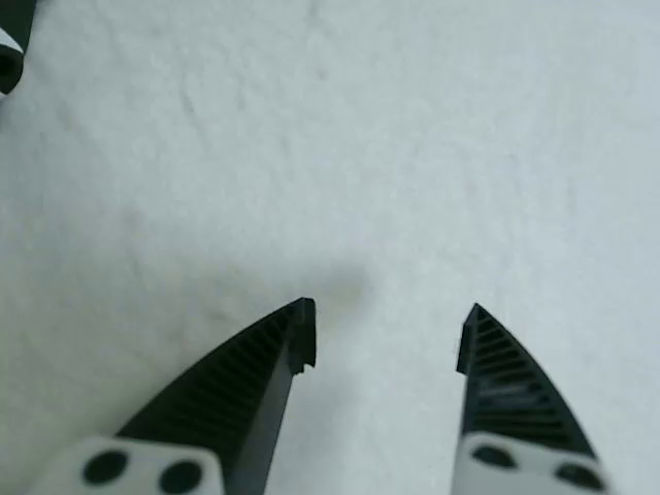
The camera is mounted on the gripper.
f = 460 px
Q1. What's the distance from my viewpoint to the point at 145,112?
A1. ~15.4 cm

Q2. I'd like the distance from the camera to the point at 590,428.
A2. ~16.2 cm

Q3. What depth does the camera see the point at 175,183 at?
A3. ~15.1 cm

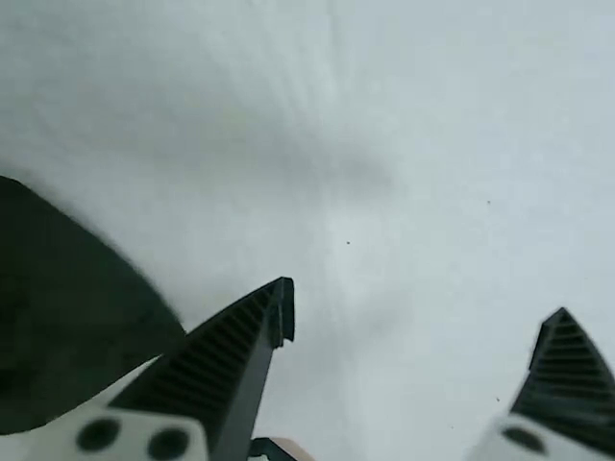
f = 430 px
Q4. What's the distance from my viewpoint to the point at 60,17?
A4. ~14.4 cm

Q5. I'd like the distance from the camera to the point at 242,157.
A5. ~16.2 cm

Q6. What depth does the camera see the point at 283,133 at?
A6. ~15.8 cm

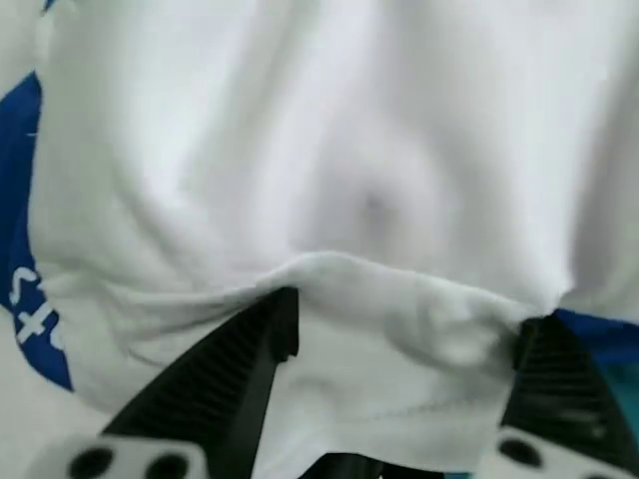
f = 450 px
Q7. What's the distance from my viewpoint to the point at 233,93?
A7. ~14.4 cm

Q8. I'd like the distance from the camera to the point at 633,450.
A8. ~8.8 cm

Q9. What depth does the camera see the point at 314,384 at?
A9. ~16.0 cm

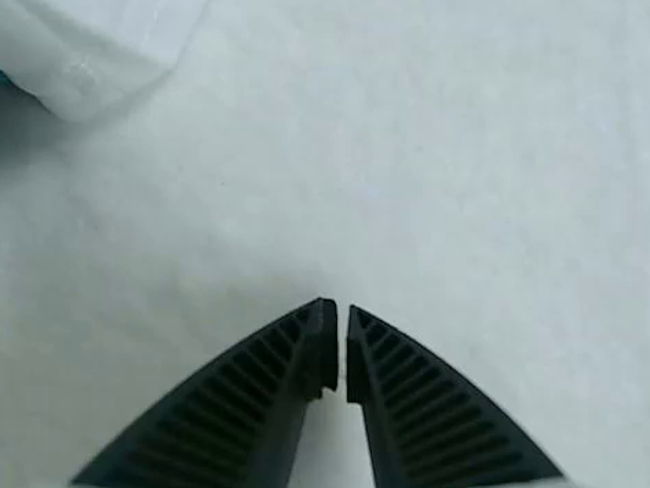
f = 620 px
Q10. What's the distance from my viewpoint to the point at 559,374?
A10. ~13.1 cm

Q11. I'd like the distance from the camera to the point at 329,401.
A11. ~13.5 cm

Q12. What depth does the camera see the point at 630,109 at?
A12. ~13.4 cm

